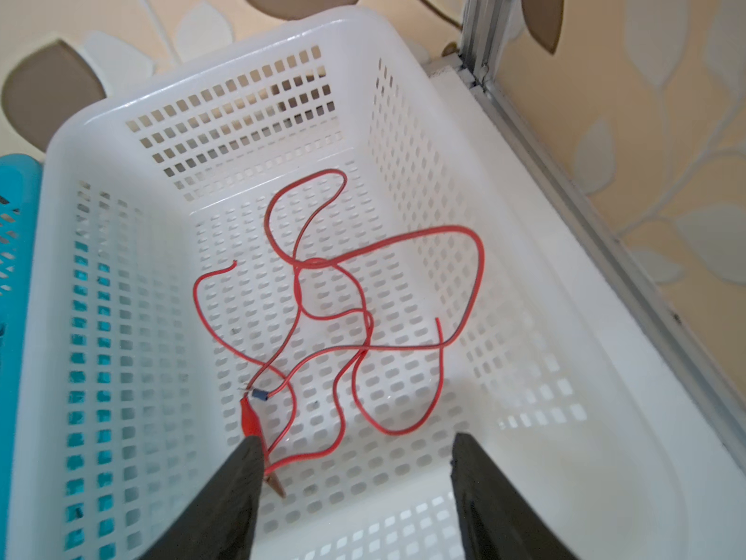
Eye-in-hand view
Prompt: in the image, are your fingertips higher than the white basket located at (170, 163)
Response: no

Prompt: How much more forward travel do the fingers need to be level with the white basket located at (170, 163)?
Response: ~23.1 cm

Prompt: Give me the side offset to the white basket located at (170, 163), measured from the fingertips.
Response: 16.8 cm left

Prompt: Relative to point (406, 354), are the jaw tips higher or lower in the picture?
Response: lower

